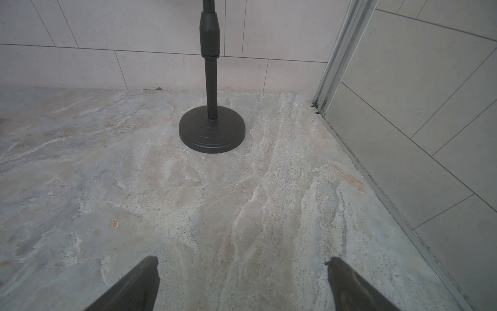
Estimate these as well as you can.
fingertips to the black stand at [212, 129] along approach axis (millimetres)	225
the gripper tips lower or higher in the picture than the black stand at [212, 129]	lower
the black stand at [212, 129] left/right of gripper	left
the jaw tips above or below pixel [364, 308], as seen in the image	above
